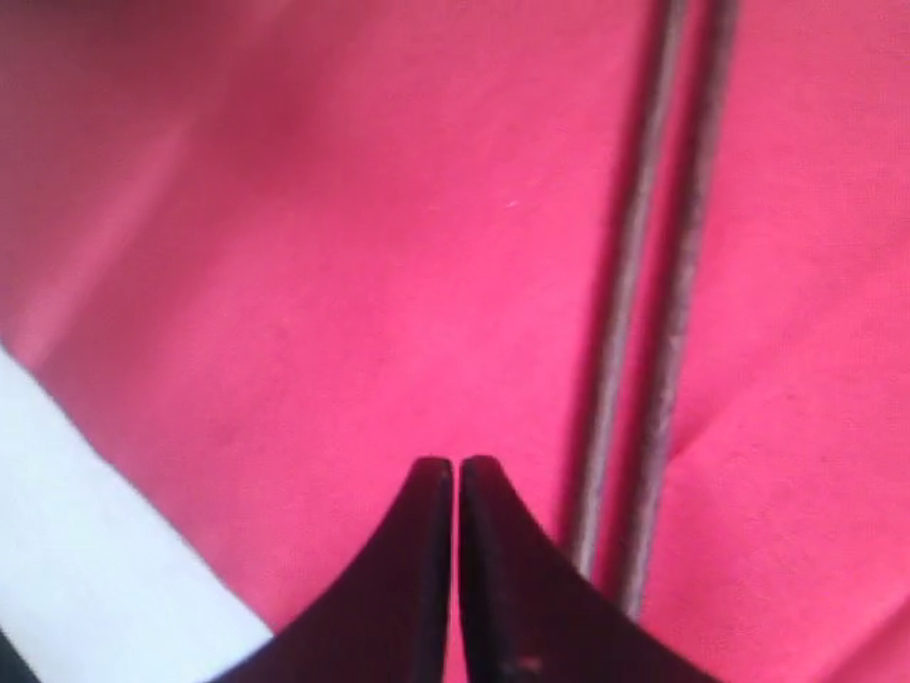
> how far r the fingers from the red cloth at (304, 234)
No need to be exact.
10 centimeters
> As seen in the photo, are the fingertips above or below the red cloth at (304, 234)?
below
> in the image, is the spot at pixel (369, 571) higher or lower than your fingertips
lower
